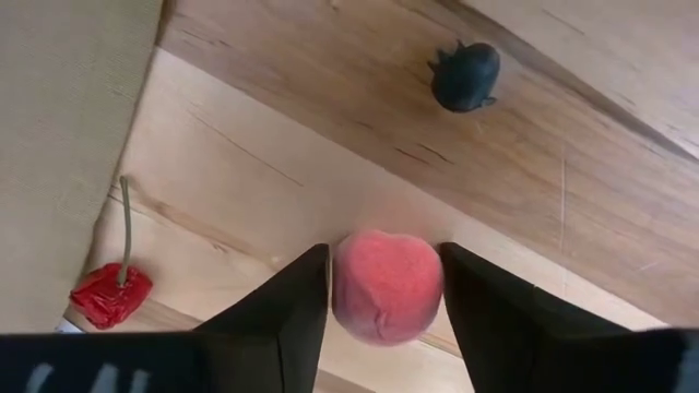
Suppose the pink-red peach and the cherry at (109, 294) trade spots. Would the pink-red peach then be the one farther left in the image?
Yes.
After swapping the dark berry with the cherry at (109, 294), is the dark berry on the right or left side of the cherry at (109, 294), as seen by the camera?
Left.
A robot reported the cherry at (109, 294) as the more distant object compared with the dark berry. Was that report accurate?
Yes.
For a narrow frame that holds only half the photo, left or right, which half should go in so the dark berry is excluded?
Left.
